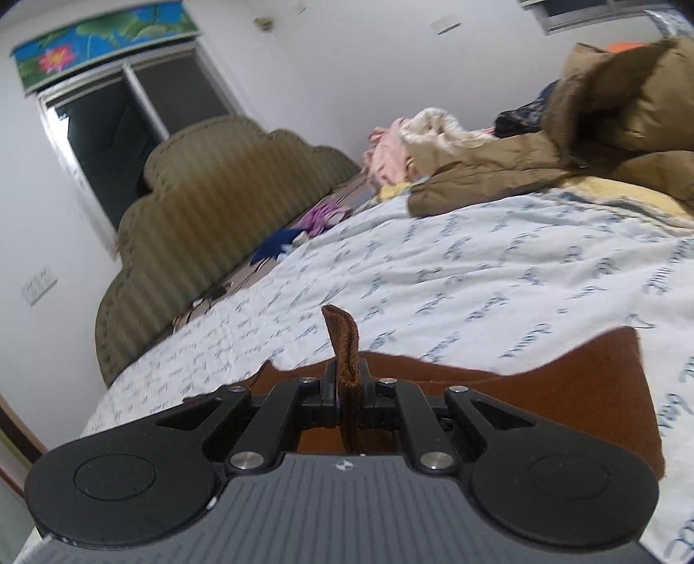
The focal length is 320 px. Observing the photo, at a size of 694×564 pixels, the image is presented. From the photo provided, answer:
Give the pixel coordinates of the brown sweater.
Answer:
(344, 347)

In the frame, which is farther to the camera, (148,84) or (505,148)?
(148,84)

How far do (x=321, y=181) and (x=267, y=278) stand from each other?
4.776 feet

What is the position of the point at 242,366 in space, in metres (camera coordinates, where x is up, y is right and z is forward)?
(-0.112, -0.150, 0.458)

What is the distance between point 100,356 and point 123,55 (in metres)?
1.695

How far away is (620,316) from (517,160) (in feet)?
1.147

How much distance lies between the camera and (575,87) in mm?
283

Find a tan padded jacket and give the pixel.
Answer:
(585,143)

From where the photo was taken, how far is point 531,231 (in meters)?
0.310

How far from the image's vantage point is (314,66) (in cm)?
196.8

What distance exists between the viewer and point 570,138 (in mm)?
331

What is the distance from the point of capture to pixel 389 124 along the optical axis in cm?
200.5

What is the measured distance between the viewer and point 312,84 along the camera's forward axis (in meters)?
2.067

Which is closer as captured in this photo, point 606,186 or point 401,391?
point 401,391

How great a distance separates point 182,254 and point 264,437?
1.474 metres

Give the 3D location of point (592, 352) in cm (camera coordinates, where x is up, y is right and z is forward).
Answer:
(-4.0, 16.6, 16.5)

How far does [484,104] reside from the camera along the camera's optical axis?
5.193 ft

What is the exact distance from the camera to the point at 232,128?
1589 mm

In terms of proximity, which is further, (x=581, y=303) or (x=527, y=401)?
(x=581, y=303)
